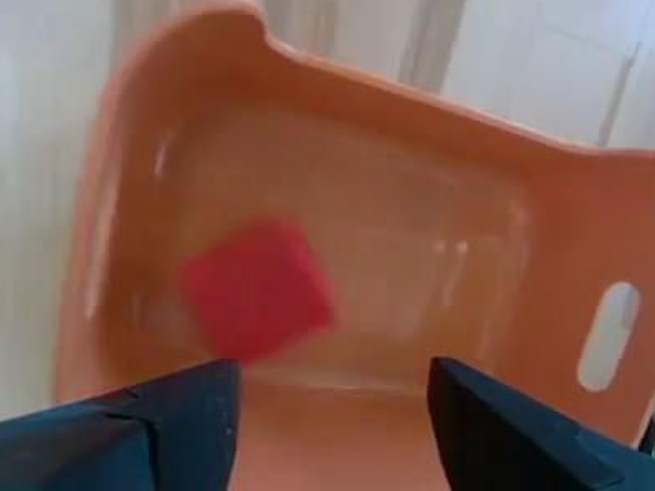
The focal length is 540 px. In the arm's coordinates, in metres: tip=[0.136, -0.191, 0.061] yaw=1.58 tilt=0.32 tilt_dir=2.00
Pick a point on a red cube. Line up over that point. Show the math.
Red cube: at (260, 286)
Where the gripper would land: (260, 310)
Error right in the image ≈ 0.000 m
Error up in the image ≈ 0.007 m
Image right, in the arm's axes = (cos(yaw), sin(yaw)) = (cos(1.58), sin(1.58)) = (-0.009, 1.000)
Image up, in the arm's axes = (-sin(yaw), cos(yaw)) = (-1.000, -0.009)
Move = error right * image right + error up * image up = 0.000 * (-0.009, 1.000) + 0.007 * (-1.000, -0.009) = (-0.007, 0.000) m
Target = tip + move = (0.136, -0.191) + (-0.007, 0.000) = (0.129, -0.191) m
Length of the move = sqrt((-0.007)^2 + 0.000^2) = 0.007 m
Lined up before the move (within 0.02 m)? 0.007 < 0.02, so yes
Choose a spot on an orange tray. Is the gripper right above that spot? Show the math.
Orange tray: at (612, 222)
Where the gripper would land: (260, 310)
Error right in the image ≈ 0.101 m
Error up in the image ≈ 0.027 m
Image right, in the arm's axes = (cos(yaw), sin(yaw)) = (cos(1.58), sin(1.58)) = (-0.009, 1.000)
Image up, in the arm's axes = (-sin(yaw), cos(yaw)) = (-1.000, -0.009)
Move = error right * image right + error up * image up = 0.101 * (-0.009, 1.000) + 0.027 * (-1.000, -0.009) = (-0.028, 0.101) m
Target = tip + move = (0.136, -0.191) + (-0.028, 0.101) = (0.108, -0.090) m
Length of the move = sqrt((-0.028)^2 + 0.101^2) = 0.105 m
Lined up (within 0.02 m)? 0.105 >= 0.02, so no
